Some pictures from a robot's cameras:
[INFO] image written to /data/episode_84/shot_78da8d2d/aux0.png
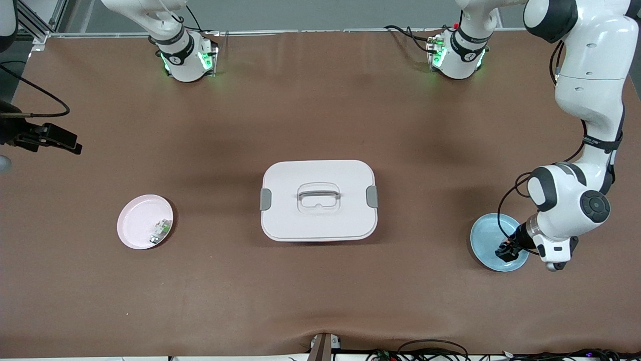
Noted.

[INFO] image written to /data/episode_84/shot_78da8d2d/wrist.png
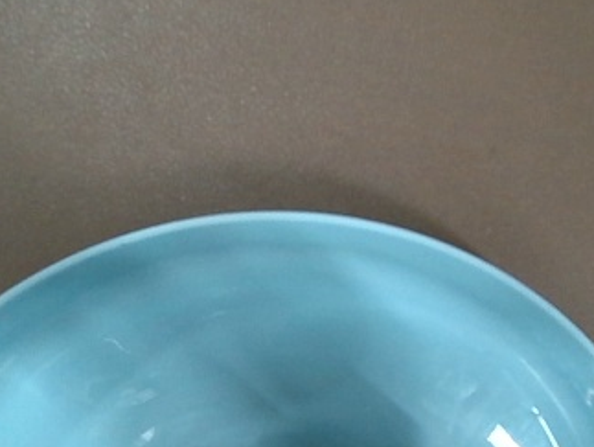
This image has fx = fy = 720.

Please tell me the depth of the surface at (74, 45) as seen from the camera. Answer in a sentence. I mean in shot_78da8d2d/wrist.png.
It's roughly 15.8 cm from the lens.
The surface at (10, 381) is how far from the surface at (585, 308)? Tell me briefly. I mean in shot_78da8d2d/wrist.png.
About 13.1 cm apart.
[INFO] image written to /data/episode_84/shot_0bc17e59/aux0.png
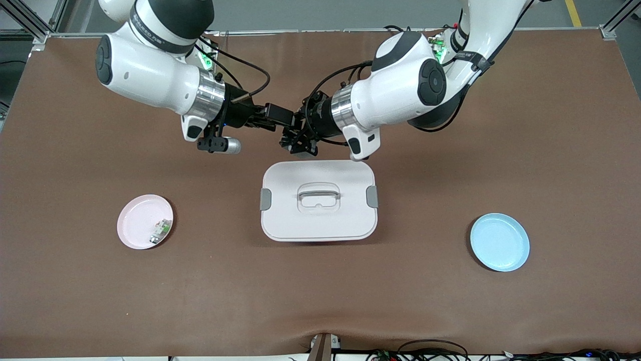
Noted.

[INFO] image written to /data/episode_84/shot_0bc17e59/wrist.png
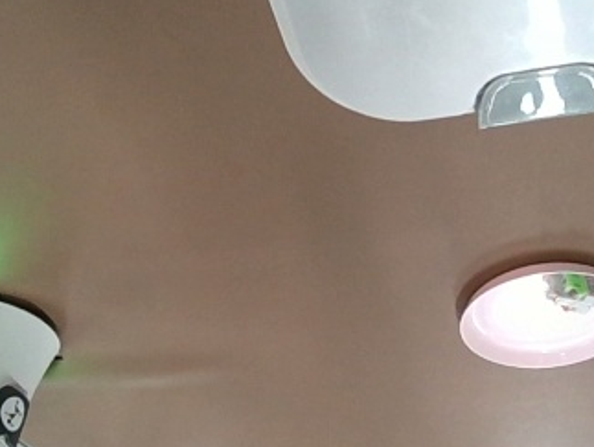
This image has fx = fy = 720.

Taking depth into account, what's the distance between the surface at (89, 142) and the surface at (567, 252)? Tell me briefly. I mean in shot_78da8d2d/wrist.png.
Somewhere around 11.2 cm.
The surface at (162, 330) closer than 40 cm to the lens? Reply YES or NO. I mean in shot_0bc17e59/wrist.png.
NO.
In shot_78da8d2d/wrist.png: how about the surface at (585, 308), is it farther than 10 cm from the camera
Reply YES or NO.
YES.
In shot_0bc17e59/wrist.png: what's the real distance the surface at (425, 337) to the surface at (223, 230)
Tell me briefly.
Looks like 27.5 cm.
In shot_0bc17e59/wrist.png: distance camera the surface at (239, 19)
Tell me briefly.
Depth: 50.8 cm.
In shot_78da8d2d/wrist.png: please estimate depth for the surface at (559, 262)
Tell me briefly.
Looks like 16.5 cm.
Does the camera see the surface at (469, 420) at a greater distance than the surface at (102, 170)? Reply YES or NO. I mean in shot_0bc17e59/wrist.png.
YES.
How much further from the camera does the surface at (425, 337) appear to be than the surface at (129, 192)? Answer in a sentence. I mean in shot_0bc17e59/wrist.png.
The surface at (425, 337) sits 15.0 cm further back.
